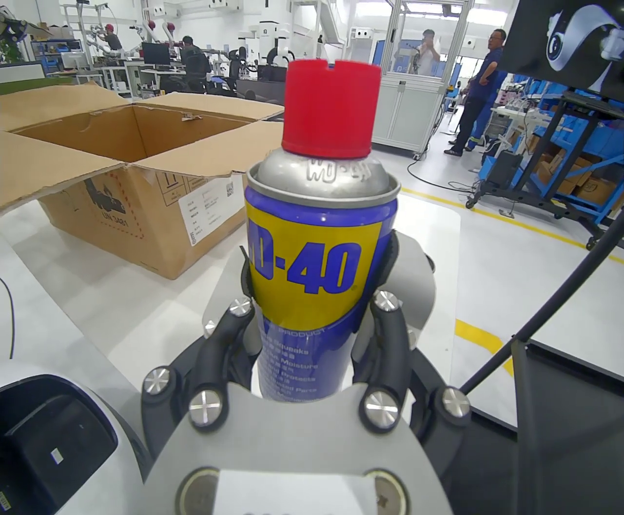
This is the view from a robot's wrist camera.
checking depth order, the point at (83,232) or the bench at pixel (98,303) nearer the camera? Use a full sentence. -> When the point at (83,232) and the bench at pixel (98,303) are compared by distance to the camera, the closer is the bench at pixel (98,303).
From where this photo was taken, how far away is the open cardboard box at pixel (146,161)? Give it in centimeters. Use a full sentence. -> The open cardboard box at pixel (146,161) has a depth from the camera of 22.0 cm.
Which is nearest the camera out of the point at (532,233) and the point at (78,32)? Use a full sentence. -> The point at (532,233) and the point at (78,32) differ in depth, and the closer of them is the point at (532,233).
What margin of depth does the point at (476,214) have over the point at (41,259)? Give it in centimeters. Use a full sentence. -> The point at (476,214) is more remote from the camera than the point at (41,259) by 163.8 cm.
Estimate the distance between the camera and the point at (355,96). Give it in centimeters. Use a full sentence. -> The point at (355,96) sits 7.1 cm from the camera.
Would you say the point at (131,314) sits under 20 cm away from the camera? -> No.
